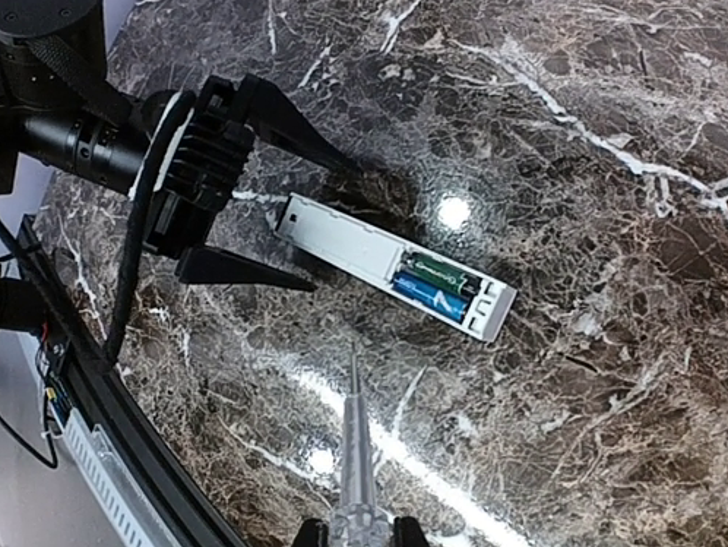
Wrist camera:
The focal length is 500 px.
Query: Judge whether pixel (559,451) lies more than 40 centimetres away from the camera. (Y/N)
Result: N
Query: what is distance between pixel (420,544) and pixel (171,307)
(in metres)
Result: 0.358 metres
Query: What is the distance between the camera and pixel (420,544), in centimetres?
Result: 7.7 centimetres
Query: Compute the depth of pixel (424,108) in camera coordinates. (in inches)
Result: 11.6 inches
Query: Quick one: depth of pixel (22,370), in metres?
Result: 0.559 metres
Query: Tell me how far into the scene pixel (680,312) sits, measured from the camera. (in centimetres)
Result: 20.2 centimetres
